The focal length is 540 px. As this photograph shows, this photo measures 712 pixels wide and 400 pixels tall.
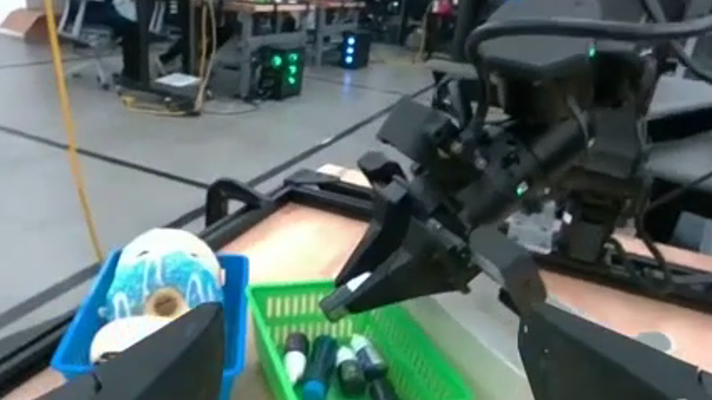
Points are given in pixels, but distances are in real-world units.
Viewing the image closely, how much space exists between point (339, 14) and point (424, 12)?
0.88 m

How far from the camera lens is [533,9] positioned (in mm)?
325

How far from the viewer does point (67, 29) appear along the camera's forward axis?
4.96 m

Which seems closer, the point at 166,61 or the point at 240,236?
the point at 240,236

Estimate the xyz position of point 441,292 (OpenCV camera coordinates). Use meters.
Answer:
(0.056, 0.062, 0.365)

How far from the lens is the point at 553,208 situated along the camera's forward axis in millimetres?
710

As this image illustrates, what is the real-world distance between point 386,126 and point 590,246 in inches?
14.72

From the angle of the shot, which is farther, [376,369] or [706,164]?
[706,164]

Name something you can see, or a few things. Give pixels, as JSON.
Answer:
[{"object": "blue basket", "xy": [116, 337]}]

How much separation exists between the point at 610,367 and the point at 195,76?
200.02 inches

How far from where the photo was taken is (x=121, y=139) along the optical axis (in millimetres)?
3492

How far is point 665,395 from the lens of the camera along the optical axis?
0.226 ft

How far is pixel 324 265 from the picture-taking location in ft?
1.90

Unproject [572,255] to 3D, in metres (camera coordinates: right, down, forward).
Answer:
(0.244, 0.063, 0.629)

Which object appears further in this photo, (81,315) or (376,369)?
(376,369)

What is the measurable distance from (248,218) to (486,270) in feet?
1.25

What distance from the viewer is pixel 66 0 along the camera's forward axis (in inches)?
192.94

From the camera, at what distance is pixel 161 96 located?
4458 millimetres
